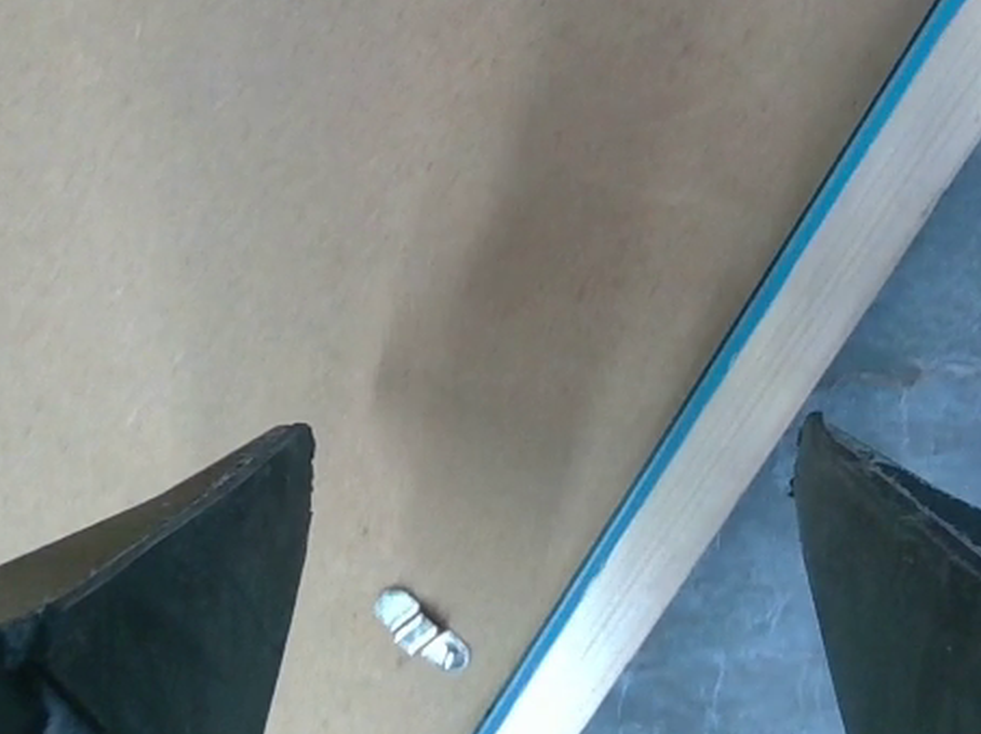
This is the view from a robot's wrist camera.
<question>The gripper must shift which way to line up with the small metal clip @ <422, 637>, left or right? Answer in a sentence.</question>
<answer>Relative to the end effector, the small metal clip @ <422, 637> falls on the left.</answer>
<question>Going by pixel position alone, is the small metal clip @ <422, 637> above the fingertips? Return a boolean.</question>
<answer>False.</answer>
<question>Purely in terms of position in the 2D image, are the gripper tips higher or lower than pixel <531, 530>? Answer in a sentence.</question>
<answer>The gripper tips are higher in the 2D image.</answer>
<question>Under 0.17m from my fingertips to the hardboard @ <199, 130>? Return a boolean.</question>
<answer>true</answer>
